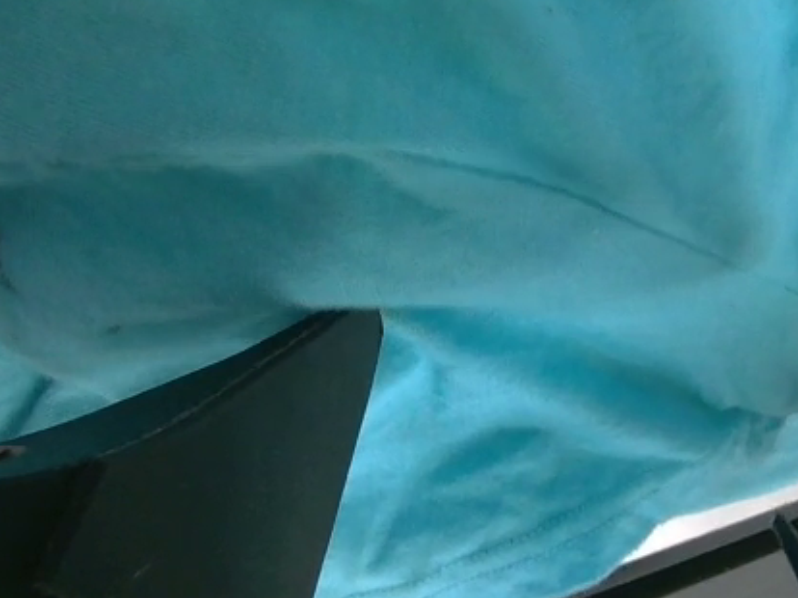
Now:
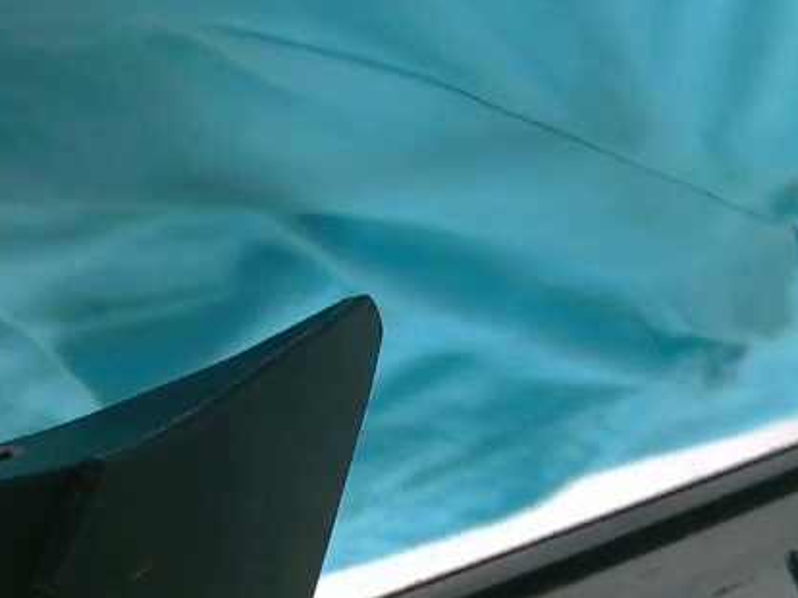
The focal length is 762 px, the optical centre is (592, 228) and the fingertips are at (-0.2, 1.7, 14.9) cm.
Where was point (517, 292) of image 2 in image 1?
[596, 374]
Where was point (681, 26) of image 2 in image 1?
[795, 139]
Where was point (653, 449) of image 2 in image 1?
[691, 512]
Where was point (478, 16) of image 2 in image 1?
[621, 134]
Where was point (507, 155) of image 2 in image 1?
[622, 258]
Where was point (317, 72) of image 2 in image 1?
[471, 190]
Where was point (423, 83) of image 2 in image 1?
[562, 197]
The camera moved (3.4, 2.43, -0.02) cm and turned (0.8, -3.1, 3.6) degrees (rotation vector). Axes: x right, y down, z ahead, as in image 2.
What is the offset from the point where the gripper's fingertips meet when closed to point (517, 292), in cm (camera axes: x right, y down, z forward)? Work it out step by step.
Match in image 1: (596, 374)
Lens distortion: small
With the camera's turn undone = (596, 374) rotated by (-0.8, 3.1, -3.6) degrees = (647, 384)
Disparity in x = 647 - 517 = 130 px
Pixels from centre = 647 - 592 = 55 px
Depth = (focal length · move right - pixels from centre · move ahead) / disparity = (762 · 3.4 - 55 · (-0.02)) / 130 = (2590.8 - (-1.1)) / 130 = 2591.9 / 130 = 19.9 cm
Right of the camera = (x - centre x) · depth / focal length = (517 - 592) · 19.9 / 762 = -2.0 cm
Down from the camera = (y - centre y) · depth / focal length = (292 - 228) · 19.9 / 762 = 1.7 cm
From the fingertips = (right, down, depth) - fingertips = (-2.0, 1.7, 19.9) - (-0.2, 1.7, 14.9) = (-1.8, 0.0, 5.0) cm
Between the fingers? no
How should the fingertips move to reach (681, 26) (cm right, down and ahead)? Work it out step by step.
Match in image 1: (795, 139)
Lens distortion: small
With the camera's turn undone = (795, 139) rotated by (-0.8, 3.1, -3.6) degrees = (834, 134)
Disparity in x = 834 - 681 = 153 px
Pixels from centre = 834 - 592 = 242 px
Depth = (focal length · move right - pixels from centre · move ahead) / disparity = (762 · 3.4 - 242 · (-0.02)) / 153 = (2590.8 - (-4.84)) / 153 = 2595.64 / 153 = 17.0 cm
Right of the camera = (x - centre x) · depth / focal length = (681 - 592) · 17.0 / 762 = 2.0 cm
Down from the camera = (y - centre y) · depth / focal length = (26 - 228) · 17.0 / 762 = -4.5 cm
From the fingertips = (right, down, depth) - fingertips = (2.0, -4.5, 17.0) - (-0.2, 1.7, 14.9) = (2.2, -6.2, 2.1) cm
Between the fingers? no
